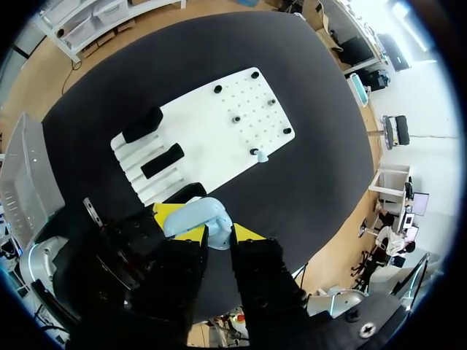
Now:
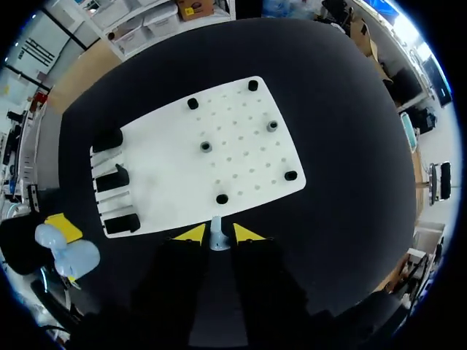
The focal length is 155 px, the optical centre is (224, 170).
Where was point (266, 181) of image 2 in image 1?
[274, 136]
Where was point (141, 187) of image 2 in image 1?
[189, 160]
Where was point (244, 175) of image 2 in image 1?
[261, 134]
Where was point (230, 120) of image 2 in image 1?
[245, 100]
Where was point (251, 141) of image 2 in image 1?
[260, 112]
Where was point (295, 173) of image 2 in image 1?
[289, 129]
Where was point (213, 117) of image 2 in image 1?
[233, 98]
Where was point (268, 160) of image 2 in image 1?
[272, 123]
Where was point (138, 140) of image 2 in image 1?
[174, 122]
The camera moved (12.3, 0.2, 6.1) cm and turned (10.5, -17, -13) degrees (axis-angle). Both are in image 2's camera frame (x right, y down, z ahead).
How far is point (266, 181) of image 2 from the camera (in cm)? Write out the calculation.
In image 1: (274, 136)
Lens distortion: small
Corrected for the turn = (274, 136) rotated by (-10.5, 17, 13) degrees = (335, 181)
Disparity in x = 335 - 266 = 69 px
Pixels from centre = 335 - 224 = 111 px
Depth = (focal length · move right - pixels from centre · move ahead) / disparity = (155 · 12.3 - 111 · 6.1) / 69 = (1906.5 - 677.1) / 69 = 1229.4 / 69 = 17.8 cm
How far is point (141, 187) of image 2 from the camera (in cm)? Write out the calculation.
In image 1: (189, 160)
Lens distortion: too large to triangulate
Depth by eye ≈ 17.7 cm
